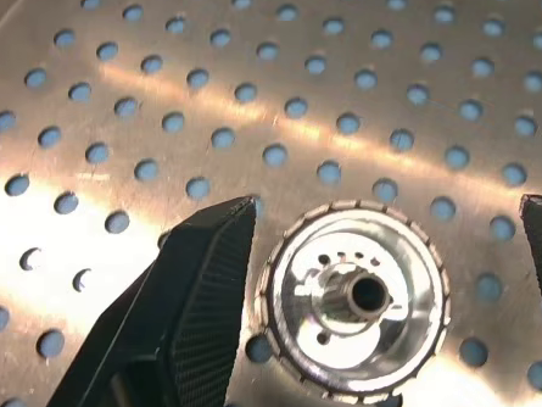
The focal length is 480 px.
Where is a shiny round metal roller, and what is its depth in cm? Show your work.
Location: (357, 299)
Edge pixels: (291, 363), (422, 232)
Size in pixels = sqrt((422 - 291)**2 + (363 - 232)**2) = 185 px
Real size ~ 4.5 cm
Depth = focal length * real size / size in pixels = 480 * 4.5 / 185 = 11.7 cm
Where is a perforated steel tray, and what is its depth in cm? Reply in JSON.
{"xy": [436, 48], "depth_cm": 15.1}
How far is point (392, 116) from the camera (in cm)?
14.1
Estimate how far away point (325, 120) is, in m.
0.141
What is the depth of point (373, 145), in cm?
13.7
